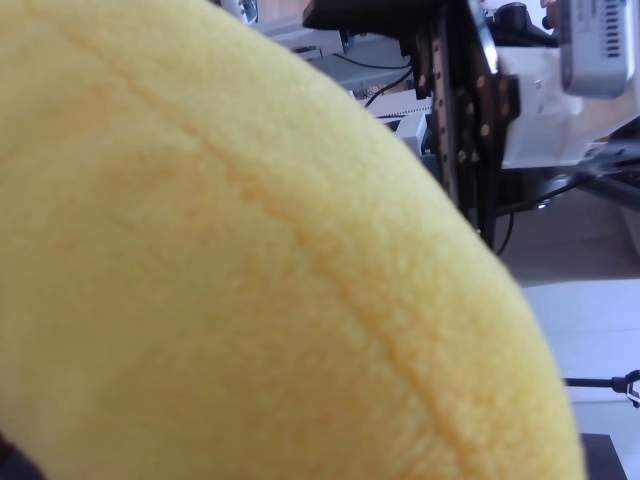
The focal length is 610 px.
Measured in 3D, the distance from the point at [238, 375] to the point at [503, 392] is 34 mm.
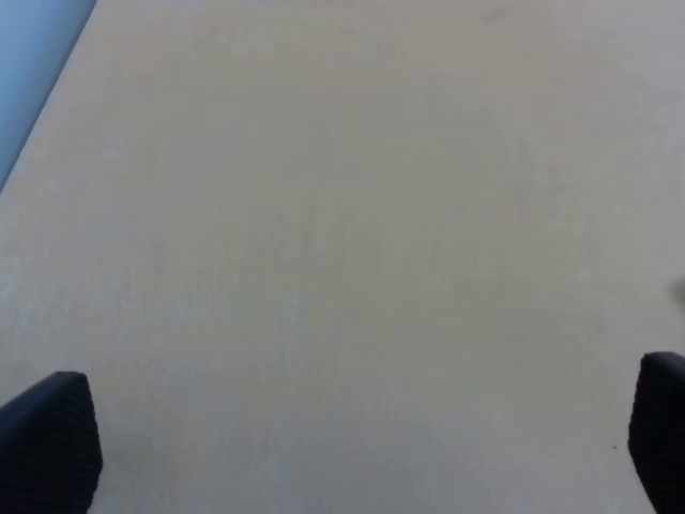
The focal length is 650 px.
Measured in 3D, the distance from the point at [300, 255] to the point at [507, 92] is 215 mm.
